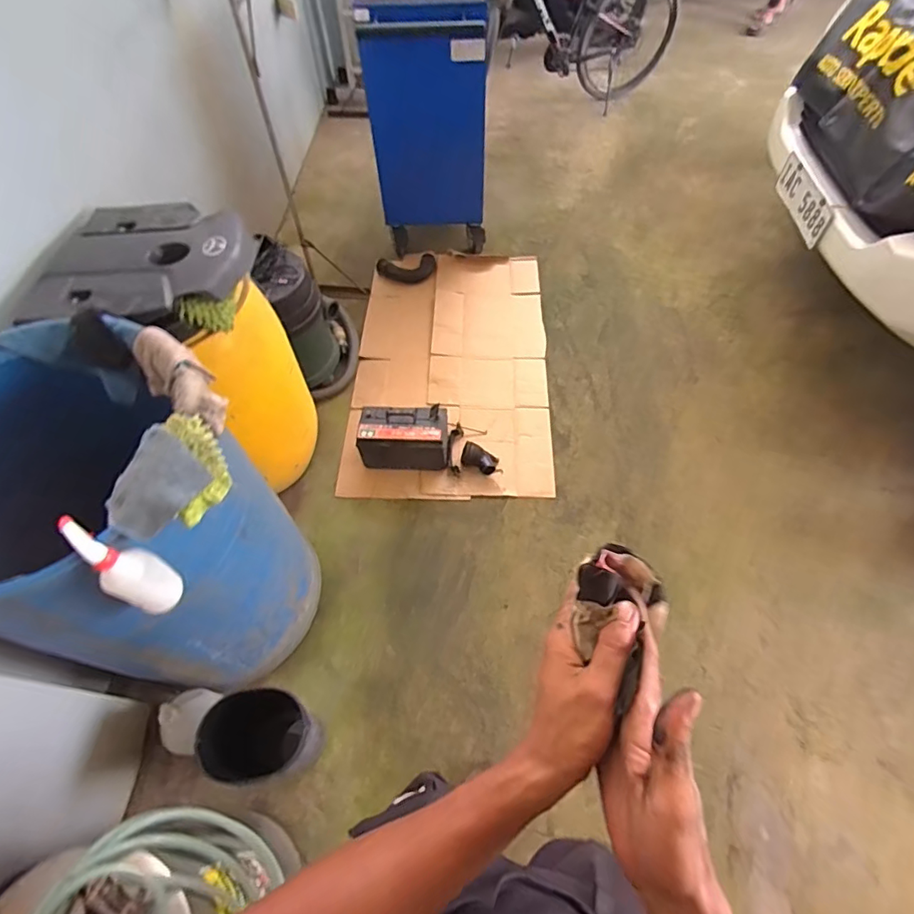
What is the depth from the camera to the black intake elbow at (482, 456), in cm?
180.3
